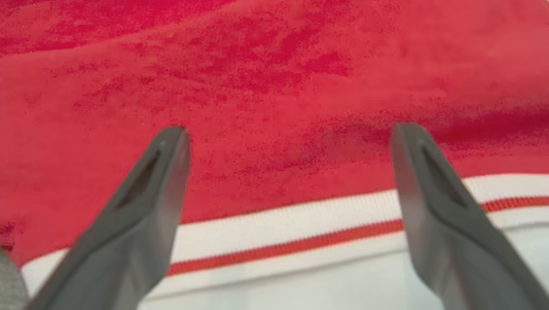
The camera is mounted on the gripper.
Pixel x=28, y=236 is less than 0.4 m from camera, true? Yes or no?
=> yes
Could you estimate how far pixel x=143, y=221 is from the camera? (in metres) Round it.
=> ~0.08 m
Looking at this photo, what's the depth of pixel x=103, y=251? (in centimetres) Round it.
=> ~8 cm
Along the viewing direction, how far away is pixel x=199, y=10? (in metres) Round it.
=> ~0.20 m
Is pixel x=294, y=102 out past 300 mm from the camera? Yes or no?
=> no
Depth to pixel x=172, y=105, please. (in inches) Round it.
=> ~7 in
